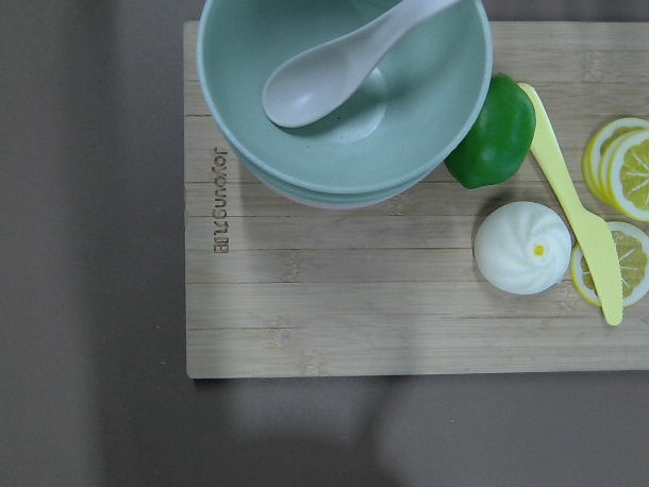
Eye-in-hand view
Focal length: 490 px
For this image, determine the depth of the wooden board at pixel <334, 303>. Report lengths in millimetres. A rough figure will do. It's 329 mm away.
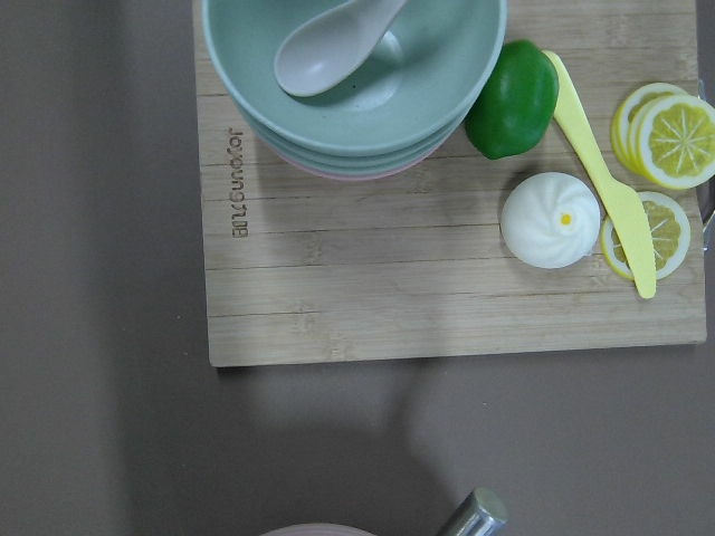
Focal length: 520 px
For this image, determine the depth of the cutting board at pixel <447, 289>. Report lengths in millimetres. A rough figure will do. It's 337 mm away.
